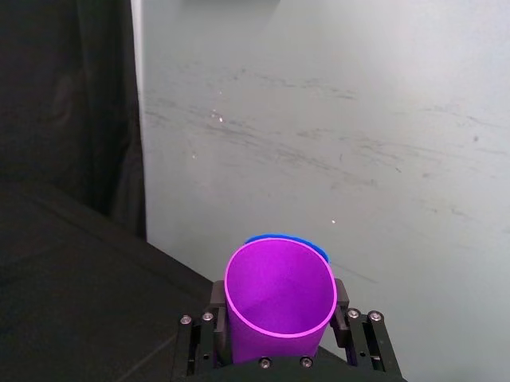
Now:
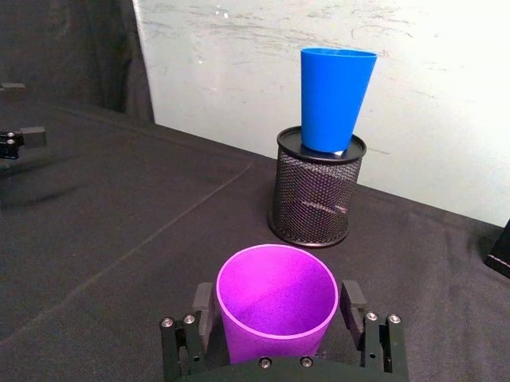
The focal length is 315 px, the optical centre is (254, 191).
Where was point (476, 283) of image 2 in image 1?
out of view
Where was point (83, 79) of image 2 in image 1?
[74, 163]
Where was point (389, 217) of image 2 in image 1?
out of view
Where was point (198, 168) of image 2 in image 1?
[149, 308]
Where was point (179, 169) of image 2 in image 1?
[127, 309]
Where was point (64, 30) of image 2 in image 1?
[62, 120]
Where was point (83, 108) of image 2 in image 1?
[61, 202]
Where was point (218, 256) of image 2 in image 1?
out of view
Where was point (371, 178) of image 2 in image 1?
[357, 305]
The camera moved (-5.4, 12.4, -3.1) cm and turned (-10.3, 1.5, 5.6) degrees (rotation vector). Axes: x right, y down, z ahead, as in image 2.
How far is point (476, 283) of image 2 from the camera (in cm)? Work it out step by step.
Match in image 1: out of view, so can't triangulate
Depth by eye ≈ 28.2 cm
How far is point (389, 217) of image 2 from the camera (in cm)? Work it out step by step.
Match in image 1: out of view, so can't triangulate
Depth by eye ≈ 36.6 cm
